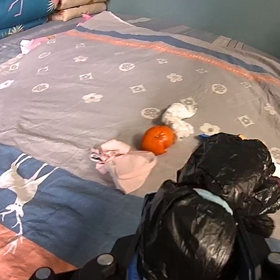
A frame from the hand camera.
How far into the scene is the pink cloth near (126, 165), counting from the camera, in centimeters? 29.8 cm.
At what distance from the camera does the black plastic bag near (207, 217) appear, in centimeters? 8.3 cm.
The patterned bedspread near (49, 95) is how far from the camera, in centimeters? 49.6 cm.
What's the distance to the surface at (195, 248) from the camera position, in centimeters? 7.6 cm.
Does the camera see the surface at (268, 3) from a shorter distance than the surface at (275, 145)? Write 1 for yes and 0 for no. 0
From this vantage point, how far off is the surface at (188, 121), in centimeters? 45.4 cm.
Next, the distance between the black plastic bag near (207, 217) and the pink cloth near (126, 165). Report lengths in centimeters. 22.0 cm.
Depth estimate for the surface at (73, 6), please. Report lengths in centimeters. 138.2 cm.
